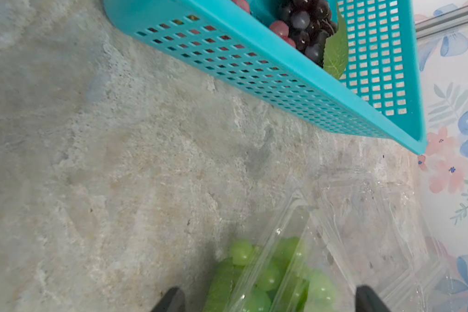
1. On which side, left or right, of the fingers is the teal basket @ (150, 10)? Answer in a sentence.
In this image, the teal basket sits on the gripper's left.
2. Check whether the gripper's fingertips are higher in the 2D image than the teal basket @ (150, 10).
No.
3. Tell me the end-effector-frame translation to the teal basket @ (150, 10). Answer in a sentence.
The fingertips will meet the teal basket @ (150, 10) after a gripper-frame move of 0.061 m to the left, 0.065 m up and 0.101 m forward.
